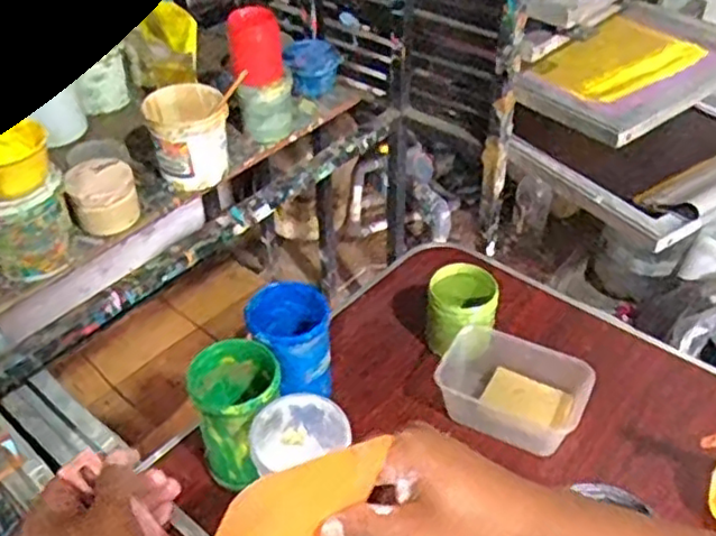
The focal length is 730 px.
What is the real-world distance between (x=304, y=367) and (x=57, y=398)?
0.377 meters

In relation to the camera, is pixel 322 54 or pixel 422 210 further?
pixel 422 210

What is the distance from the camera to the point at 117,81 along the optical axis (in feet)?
4.187

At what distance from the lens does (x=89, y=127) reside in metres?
1.281

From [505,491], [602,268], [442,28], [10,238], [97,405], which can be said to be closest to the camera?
[505,491]

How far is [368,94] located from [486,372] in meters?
0.683

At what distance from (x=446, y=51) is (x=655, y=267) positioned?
0.941m

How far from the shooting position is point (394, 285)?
3.498ft

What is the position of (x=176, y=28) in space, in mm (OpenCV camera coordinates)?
(-297, -393, 1194)

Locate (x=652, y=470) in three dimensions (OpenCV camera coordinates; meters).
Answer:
(0.338, 0.232, 0.835)

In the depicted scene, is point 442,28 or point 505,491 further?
point 442,28

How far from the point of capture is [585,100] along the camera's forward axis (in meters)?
1.133

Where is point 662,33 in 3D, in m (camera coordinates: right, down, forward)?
(0.552, -0.426, 1.320)

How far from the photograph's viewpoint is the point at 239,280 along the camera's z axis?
6.213ft

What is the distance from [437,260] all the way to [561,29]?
398 millimetres

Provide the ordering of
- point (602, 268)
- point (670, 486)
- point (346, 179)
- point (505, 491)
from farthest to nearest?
point (602, 268) > point (346, 179) > point (670, 486) > point (505, 491)

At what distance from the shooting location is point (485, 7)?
1145mm

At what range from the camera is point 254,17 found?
1.126 metres

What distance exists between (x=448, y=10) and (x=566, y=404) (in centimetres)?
66.6

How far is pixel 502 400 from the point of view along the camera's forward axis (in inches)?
35.18

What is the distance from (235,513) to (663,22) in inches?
51.27

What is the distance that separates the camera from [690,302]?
1837 mm

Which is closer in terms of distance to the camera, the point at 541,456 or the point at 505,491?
the point at 505,491
